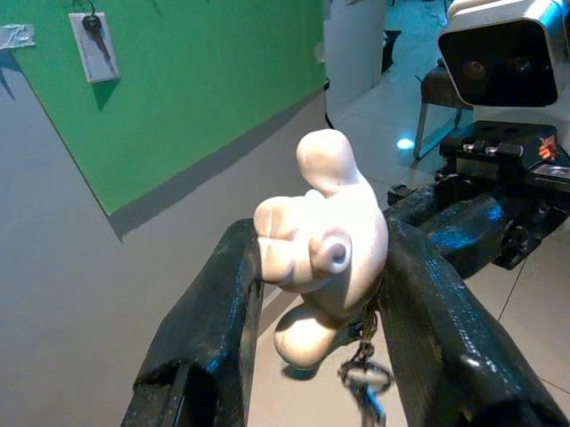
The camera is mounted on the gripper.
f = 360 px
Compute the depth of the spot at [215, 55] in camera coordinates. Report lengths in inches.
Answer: ~23.7 inches.
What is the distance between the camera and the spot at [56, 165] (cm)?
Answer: ~48.9 centimeters.
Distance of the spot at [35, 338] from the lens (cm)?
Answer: ~56.1 centimeters.
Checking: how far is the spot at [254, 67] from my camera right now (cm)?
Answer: ~67.5 centimeters.
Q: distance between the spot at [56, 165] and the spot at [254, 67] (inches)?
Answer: ~14.7 inches.
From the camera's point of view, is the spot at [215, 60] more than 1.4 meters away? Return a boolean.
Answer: False
